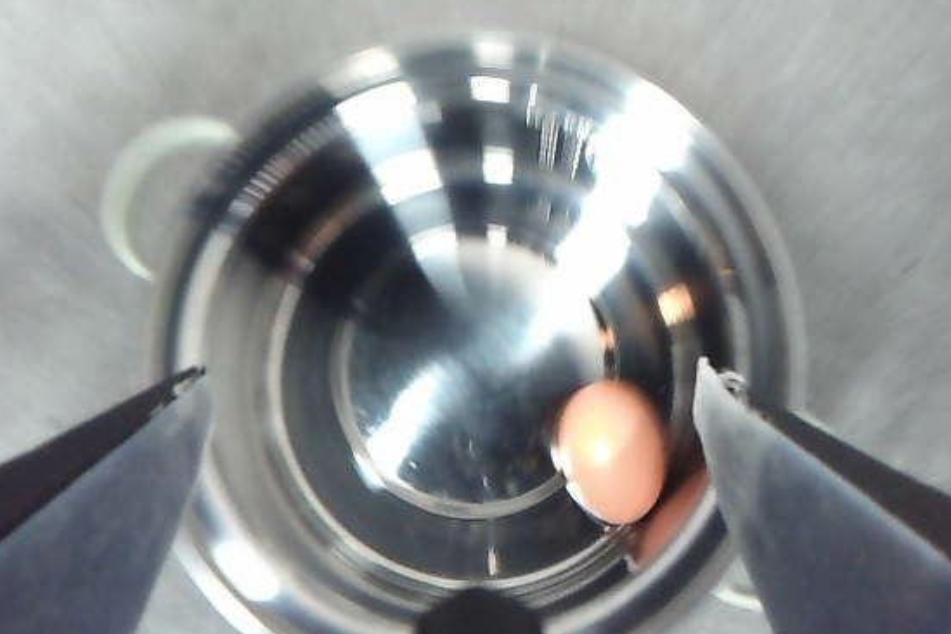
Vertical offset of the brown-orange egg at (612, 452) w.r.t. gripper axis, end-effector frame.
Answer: 12.0 cm down.
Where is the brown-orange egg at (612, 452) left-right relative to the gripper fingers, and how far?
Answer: 5.7 cm to the right.
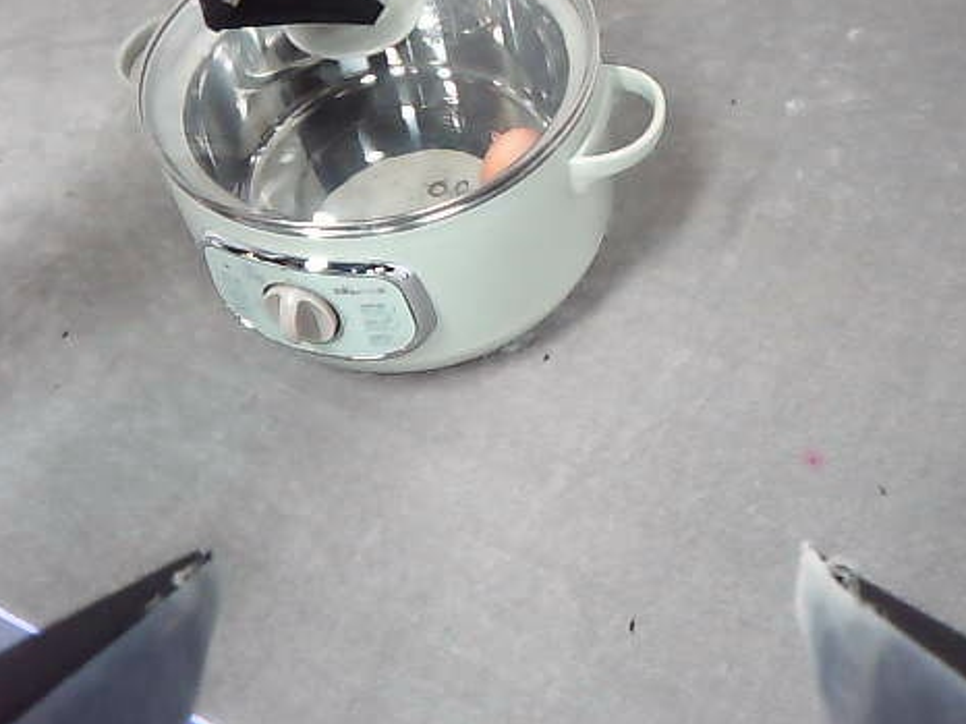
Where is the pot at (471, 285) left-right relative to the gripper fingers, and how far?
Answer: 2.6 cm to the left.
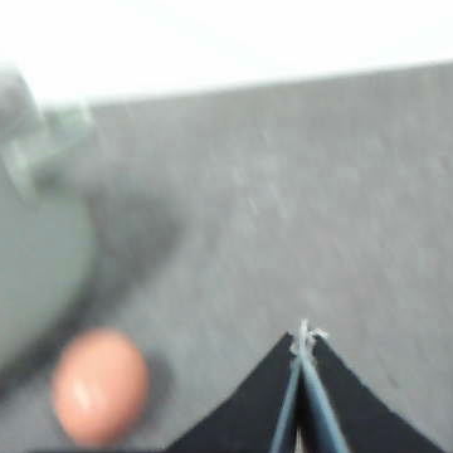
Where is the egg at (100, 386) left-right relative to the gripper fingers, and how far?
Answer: 10.0 cm to the left.
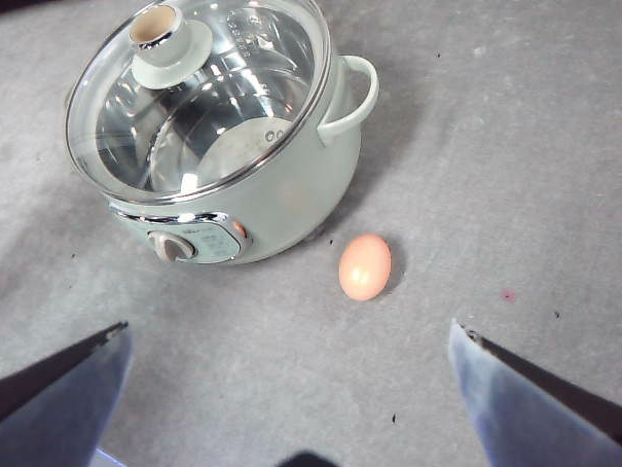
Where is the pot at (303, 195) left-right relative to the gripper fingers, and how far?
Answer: 0.3 cm to the right.
